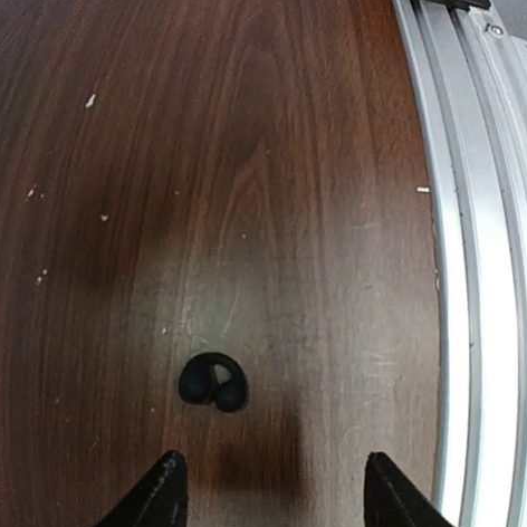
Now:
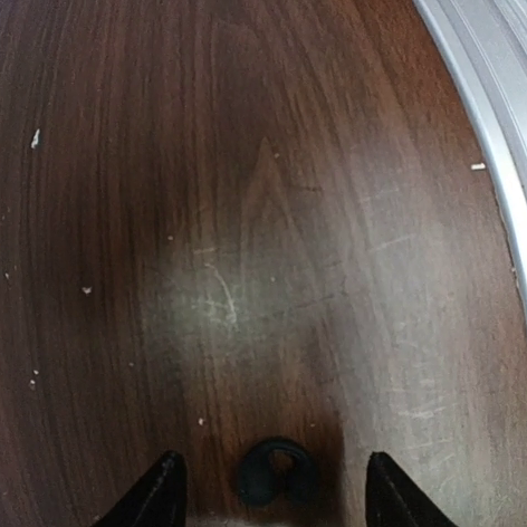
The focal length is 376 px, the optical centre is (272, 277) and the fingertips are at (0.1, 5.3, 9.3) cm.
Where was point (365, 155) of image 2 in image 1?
[334, 165]
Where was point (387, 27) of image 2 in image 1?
[379, 74]
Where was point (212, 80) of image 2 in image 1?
[235, 89]
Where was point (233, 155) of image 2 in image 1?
[237, 144]
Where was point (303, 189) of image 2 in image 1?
[281, 180]
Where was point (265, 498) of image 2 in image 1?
[199, 397]
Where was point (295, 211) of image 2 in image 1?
[272, 193]
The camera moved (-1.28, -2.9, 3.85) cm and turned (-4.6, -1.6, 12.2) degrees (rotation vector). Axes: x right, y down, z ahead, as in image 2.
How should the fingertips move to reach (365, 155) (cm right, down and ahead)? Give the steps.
In image 1: (334, 165)
Lens distortion: small
Corrected for the turn = (334, 165) rotated by (4.6, 1.6, -12.2) degrees = (317, 119)
Shift in x = 317 - 365 = -48 px
Pixels from centre = 317 - 272 = 45 px
Depth = (focal length * move right - pixels from centre * move ahead) / shift = (376 * (-1.28) - 45 * 3.85) / (-48) = (-481.28 - 173.25) / (-48) = -654.53 / (-48) = 13.6 cm
Right of the camera: about 3.6 cm
Down from the camera: about -4.6 cm
Offset = (right, down, depth) - fingertips = (3.6, -4.6, 13.6) - (0.1, 5.3, 9.3) = (3.5, -9.9, 4.3) cm
Is that point where the fingertips would close? no
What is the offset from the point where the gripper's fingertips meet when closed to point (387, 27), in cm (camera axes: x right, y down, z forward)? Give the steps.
In image 1: (379, 74)
Lens distortion: too large to triangulate
Estimated depth: about 13.7 cm
Right of the camera: about 5.1 cm
Down from the camera: about -11.1 cm
Offset = (right, down, depth) - fingertips = (5.1, -11.1, 13.7) - (0.1, 5.3, 9.3) = (5.0, -16.4, 4.4) cm
Is that point where the fingertips would close? no
